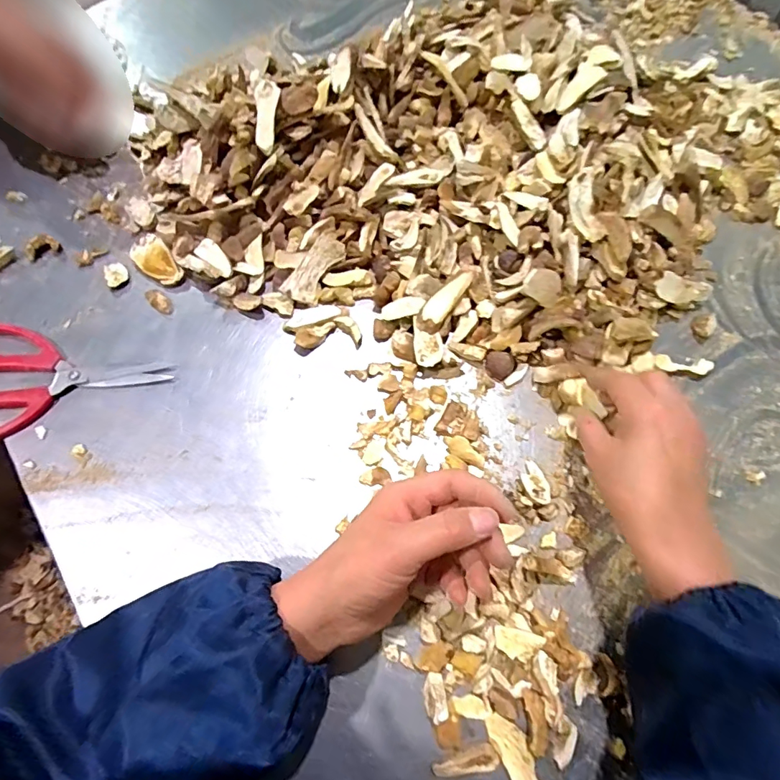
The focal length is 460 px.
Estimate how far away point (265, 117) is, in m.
0.43
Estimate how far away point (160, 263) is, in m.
0.43
